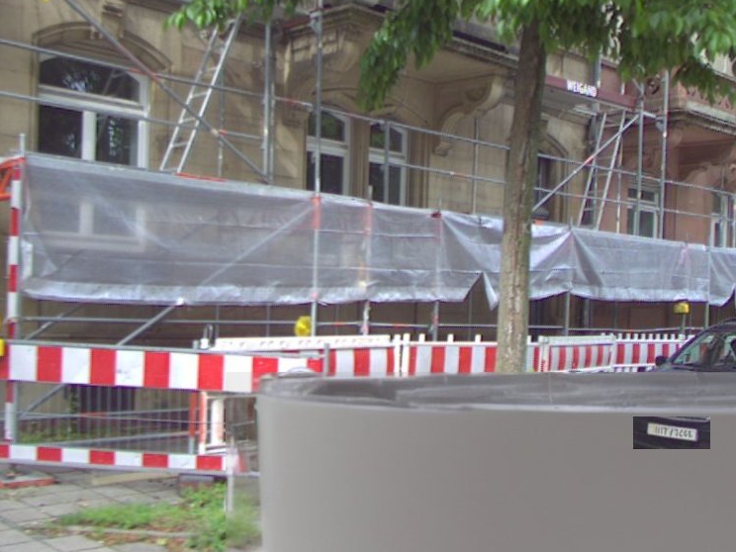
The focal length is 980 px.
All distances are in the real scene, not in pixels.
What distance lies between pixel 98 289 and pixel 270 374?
1665 mm

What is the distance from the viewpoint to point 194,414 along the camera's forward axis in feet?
34.0

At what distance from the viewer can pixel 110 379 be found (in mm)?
7007

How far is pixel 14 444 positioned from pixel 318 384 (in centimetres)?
309

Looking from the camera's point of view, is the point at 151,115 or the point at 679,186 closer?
the point at 151,115

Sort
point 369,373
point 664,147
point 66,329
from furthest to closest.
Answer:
1. point 664,147
2. point 66,329
3. point 369,373

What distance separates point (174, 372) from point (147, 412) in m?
2.79

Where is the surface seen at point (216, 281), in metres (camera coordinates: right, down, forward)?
(-1.33, 0.05, 8.45)

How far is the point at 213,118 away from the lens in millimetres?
10696

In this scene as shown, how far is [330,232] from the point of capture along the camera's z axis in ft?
31.1

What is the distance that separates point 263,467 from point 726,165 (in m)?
14.5

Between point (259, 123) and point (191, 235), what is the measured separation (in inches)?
129

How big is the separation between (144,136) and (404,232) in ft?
9.61

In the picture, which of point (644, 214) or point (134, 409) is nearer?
point (134, 409)

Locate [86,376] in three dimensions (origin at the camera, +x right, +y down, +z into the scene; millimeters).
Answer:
(-2067, 705, 6994)

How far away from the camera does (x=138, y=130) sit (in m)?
10.3

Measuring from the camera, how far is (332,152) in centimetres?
1252

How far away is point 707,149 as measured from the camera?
18243 millimetres

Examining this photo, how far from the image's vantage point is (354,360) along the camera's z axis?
8225 mm

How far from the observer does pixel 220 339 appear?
10.7 m

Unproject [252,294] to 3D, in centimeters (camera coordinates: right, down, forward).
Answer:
(-105, 16, 874)

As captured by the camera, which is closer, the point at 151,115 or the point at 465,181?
the point at 151,115

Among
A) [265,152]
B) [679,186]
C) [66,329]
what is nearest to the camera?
[66,329]
